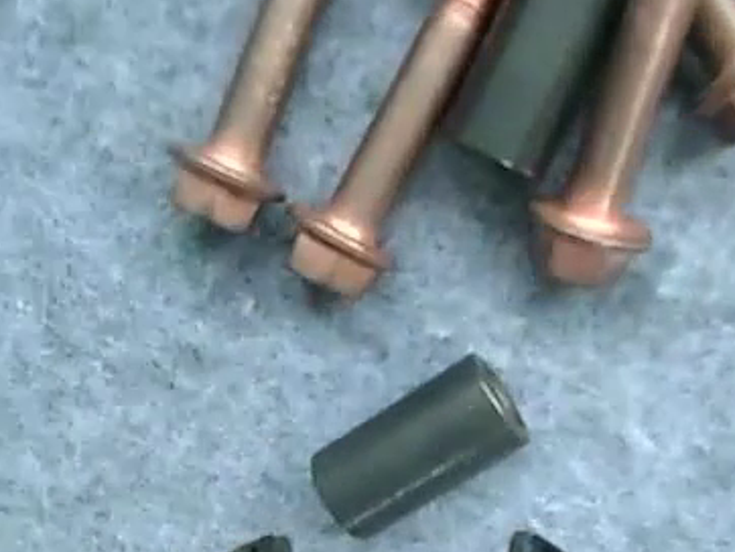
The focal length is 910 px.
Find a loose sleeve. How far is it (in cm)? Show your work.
Pixel: (421, 443)
Edge pixels: (326, 506), (508, 392)
Size in the image = √((508 − 326)² + (506 − 392)²) = 215 px
Real size ≈ 3.6 cm
Depth = focal length × real size ÷ size in the image = 910 × 3.6 ÷ 215 = 15.2 cm
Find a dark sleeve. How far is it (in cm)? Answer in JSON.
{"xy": [543, 51], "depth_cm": 13.2}
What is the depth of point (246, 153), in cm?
14.4
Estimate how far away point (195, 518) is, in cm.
17.4
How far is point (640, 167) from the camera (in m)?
0.147
